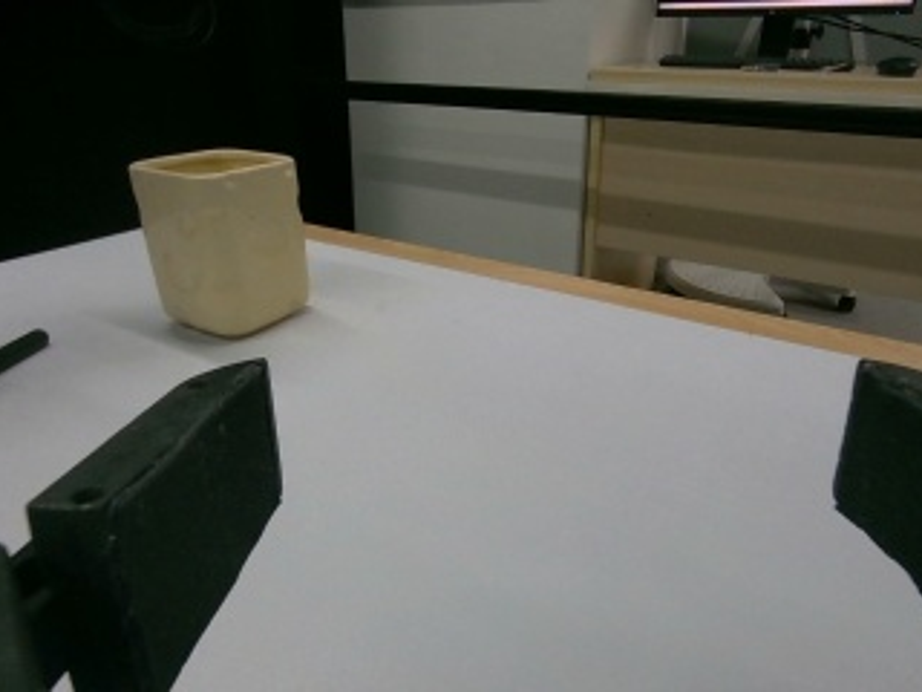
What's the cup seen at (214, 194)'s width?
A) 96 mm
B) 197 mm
A
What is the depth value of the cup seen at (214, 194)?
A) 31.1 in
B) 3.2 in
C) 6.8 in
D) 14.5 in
D
